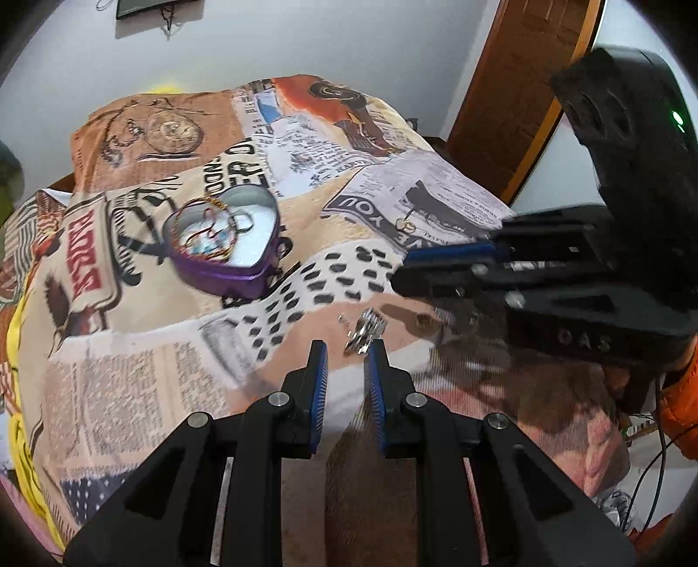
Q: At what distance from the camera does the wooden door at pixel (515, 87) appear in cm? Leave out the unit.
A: 122.0
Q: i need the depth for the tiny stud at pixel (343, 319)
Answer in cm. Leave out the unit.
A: 15.0
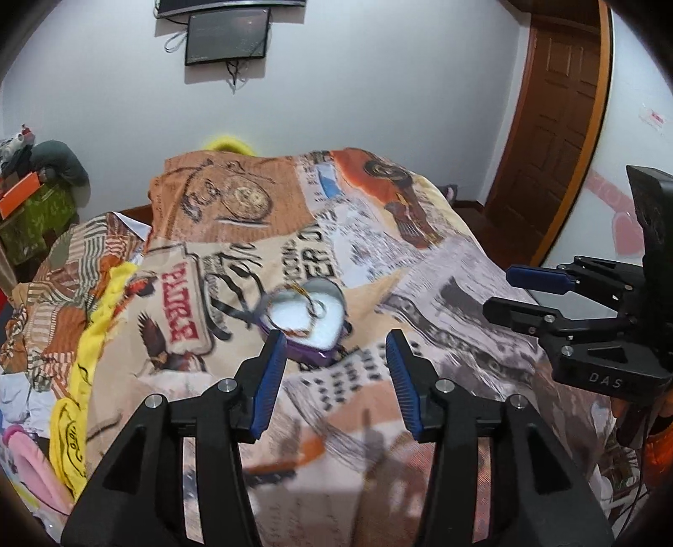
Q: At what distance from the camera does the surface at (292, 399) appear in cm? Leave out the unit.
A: 22.2
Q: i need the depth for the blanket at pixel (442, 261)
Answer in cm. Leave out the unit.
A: 39.2
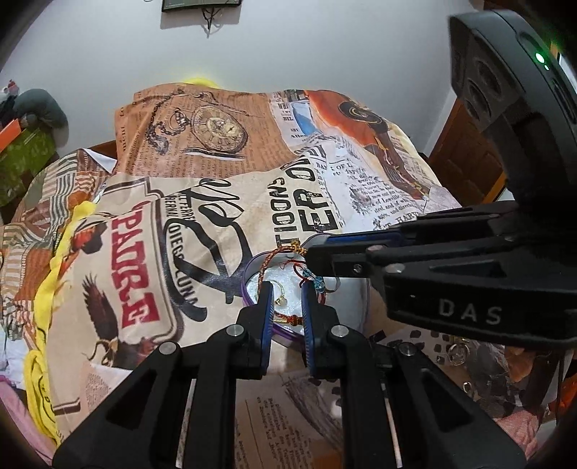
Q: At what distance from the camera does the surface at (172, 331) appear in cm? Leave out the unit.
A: 14.5
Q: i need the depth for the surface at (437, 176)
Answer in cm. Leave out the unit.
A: 175.1
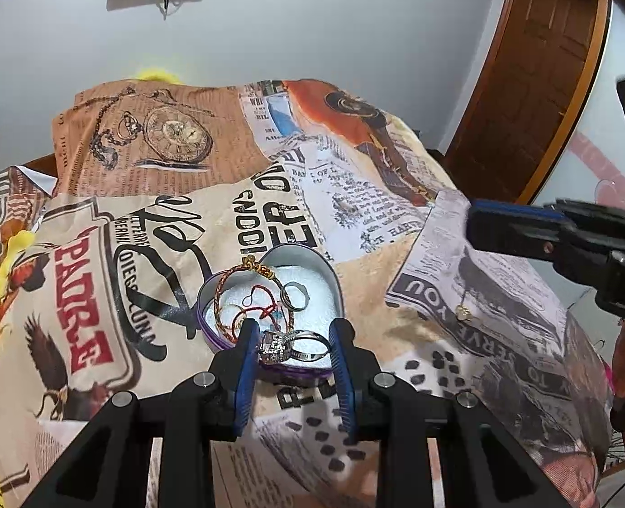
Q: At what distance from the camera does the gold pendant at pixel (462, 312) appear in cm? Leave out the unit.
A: 21.0
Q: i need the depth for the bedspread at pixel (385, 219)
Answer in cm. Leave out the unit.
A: 28.7
